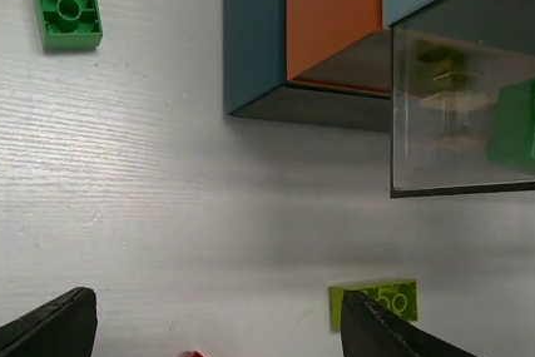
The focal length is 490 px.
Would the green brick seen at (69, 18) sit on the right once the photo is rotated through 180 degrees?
yes
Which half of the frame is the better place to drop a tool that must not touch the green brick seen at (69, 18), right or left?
right
